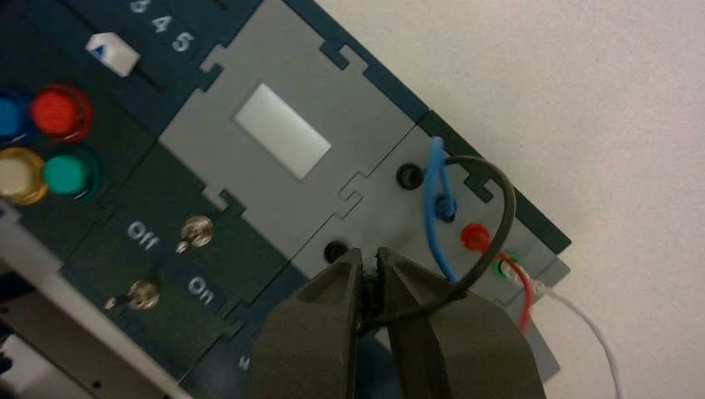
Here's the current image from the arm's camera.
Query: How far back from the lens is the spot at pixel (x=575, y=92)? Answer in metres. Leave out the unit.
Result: 0.250
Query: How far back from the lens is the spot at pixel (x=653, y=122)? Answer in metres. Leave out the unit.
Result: 0.247
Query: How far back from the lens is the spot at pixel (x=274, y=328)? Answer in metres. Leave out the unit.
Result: 0.074
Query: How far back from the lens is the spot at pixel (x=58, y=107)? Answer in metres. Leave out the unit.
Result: 0.188
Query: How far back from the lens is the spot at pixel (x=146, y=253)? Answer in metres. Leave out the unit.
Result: 0.204
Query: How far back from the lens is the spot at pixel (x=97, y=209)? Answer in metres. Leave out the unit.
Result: 0.203
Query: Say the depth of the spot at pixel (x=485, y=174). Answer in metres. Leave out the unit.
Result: 0.179
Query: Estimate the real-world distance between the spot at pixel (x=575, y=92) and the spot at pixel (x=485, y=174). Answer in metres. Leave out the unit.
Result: 0.132
